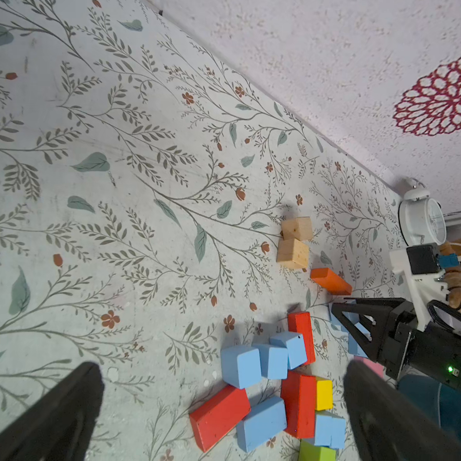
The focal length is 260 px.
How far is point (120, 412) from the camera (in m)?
0.22
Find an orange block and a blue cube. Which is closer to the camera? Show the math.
Orange block: pixel (324, 277), depth ≈ 37.2 cm
Blue cube: pixel (240, 365), depth ≈ 25.8 cm
Comparison: 25.8 < 37.2
Closer to the camera: blue cube
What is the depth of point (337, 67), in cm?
38.9
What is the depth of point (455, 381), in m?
0.27
